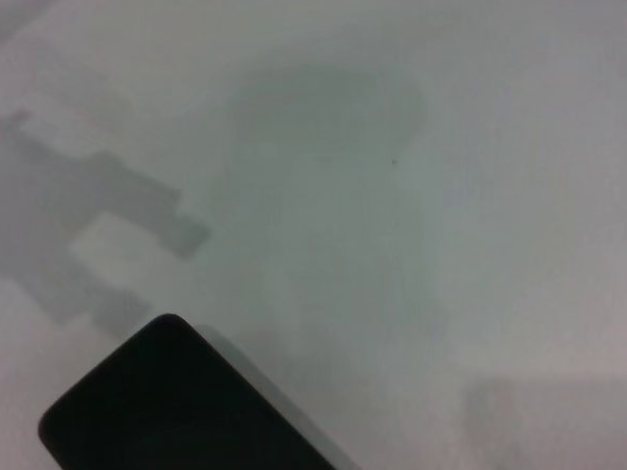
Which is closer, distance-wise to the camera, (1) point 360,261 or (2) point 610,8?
(1) point 360,261

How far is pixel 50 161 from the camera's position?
0.342m

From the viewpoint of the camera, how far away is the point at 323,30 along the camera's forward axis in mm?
393

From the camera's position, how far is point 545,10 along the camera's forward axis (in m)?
0.401

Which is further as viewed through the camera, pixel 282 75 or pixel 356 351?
pixel 282 75

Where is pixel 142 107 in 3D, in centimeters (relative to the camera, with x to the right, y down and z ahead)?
(-9.6, -7.2, 36.1)

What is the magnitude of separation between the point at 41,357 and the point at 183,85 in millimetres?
170

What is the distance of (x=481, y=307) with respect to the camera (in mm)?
296

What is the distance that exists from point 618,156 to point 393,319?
155 millimetres

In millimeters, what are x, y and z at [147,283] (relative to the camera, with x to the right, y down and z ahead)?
(-79, 23, 304)

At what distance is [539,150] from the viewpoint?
0.344 metres

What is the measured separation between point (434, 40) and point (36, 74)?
0.234 meters

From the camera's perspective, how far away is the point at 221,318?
29.4cm

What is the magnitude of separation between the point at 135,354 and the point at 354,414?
0.099m

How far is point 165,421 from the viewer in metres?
0.267

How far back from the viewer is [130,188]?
0.333m

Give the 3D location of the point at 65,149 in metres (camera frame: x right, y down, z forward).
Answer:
(-0.133, -0.046, 0.346)

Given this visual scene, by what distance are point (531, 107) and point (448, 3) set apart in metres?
0.094

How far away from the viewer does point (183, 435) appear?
0.869 feet

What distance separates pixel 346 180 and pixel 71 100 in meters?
0.163
